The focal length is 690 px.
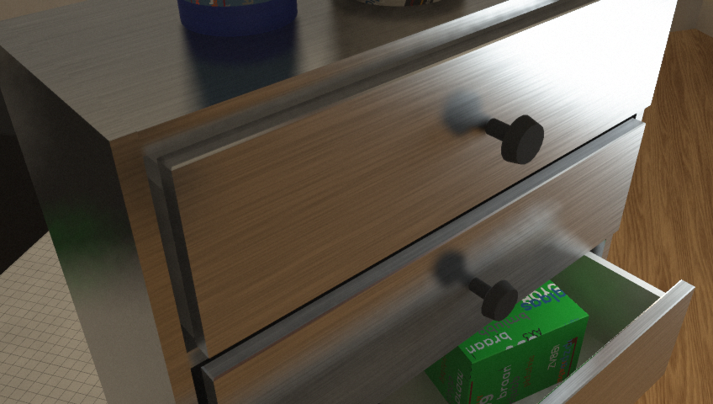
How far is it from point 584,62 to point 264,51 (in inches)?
8.60

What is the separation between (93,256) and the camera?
35.3 centimetres

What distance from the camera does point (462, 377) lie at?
553 mm

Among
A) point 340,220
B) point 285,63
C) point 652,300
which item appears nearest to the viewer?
point 285,63

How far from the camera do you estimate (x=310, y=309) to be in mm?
370

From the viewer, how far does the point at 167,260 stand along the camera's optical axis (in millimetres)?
319

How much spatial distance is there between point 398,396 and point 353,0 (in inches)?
14.16

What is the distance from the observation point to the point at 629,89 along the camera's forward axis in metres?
0.49

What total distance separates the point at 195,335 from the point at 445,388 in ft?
1.05

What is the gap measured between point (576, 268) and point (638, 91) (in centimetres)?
19.6

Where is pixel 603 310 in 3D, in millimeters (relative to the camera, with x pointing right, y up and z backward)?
(226, -99, -631)

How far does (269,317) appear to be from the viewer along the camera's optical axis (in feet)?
1.11

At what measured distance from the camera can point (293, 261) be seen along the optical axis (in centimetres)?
33.2

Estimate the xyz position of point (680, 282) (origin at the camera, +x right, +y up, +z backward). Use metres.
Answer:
(0.265, -0.066, -0.561)

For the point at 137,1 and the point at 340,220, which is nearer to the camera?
the point at 340,220

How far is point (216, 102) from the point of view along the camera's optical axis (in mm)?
279

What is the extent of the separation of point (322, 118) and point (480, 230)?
17.3 centimetres

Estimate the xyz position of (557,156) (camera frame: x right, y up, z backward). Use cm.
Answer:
(13.6, 3.0, -46.4)

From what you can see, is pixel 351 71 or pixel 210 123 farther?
pixel 351 71

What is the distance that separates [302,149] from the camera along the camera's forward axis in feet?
1.00

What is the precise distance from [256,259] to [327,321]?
75 millimetres

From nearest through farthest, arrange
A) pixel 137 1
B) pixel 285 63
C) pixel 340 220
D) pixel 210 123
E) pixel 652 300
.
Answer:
pixel 210 123 < pixel 285 63 < pixel 340 220 < pixel 137 1 < pixel 652 300
